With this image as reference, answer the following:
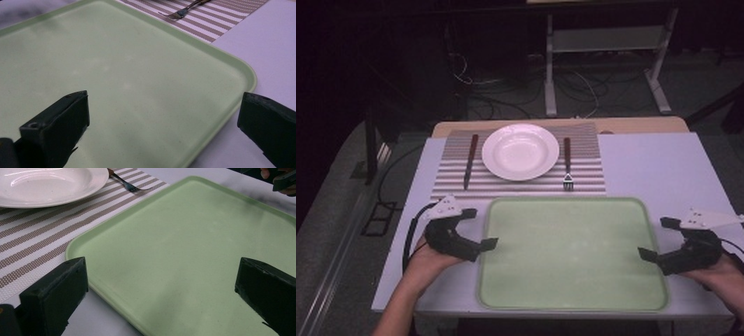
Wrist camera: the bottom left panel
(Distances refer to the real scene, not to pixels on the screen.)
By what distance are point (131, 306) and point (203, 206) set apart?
0.829ft

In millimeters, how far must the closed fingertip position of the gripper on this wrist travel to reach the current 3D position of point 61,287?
69

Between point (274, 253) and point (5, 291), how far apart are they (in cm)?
35.9

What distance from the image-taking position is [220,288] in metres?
0.183

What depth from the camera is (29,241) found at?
7.33 inches

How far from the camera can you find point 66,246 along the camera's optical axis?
19.2cm

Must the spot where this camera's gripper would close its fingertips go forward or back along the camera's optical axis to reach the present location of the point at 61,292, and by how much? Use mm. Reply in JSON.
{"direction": "back", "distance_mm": 51}

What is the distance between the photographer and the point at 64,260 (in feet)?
0.582

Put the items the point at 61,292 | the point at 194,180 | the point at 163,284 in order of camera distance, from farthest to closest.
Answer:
the point at 194,180, the point at 163,284, the point at 61,292

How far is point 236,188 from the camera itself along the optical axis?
40.9 cm

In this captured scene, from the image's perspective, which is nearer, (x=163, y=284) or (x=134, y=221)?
(x=163, y=284)

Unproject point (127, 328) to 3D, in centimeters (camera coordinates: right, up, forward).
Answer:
(-1.9, -7.1, 14.1)

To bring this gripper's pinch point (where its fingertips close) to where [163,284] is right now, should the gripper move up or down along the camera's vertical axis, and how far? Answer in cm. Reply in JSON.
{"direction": "down", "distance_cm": 3.0}

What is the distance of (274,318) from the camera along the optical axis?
6.7 centimetres

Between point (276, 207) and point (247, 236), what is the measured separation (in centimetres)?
19.0

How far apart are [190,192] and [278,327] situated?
0.329 meters

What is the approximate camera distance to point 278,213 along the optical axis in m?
0.331

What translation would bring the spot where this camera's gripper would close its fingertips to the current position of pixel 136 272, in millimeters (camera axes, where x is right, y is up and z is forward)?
(-23, -16, 67)

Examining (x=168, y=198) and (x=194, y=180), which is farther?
(x=194, y=180)

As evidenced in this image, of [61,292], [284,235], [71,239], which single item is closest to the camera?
[61,292]

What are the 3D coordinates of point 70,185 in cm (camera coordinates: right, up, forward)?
(-14.1, 12.1, 27.1)

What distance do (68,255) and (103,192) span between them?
0.169m

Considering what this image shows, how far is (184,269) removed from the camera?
7.65 inches

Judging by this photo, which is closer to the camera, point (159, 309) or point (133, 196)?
point (159, 309)

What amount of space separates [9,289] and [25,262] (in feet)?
0.105

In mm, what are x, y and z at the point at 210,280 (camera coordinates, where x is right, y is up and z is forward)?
(78, -35, 189)

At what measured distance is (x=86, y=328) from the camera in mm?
135
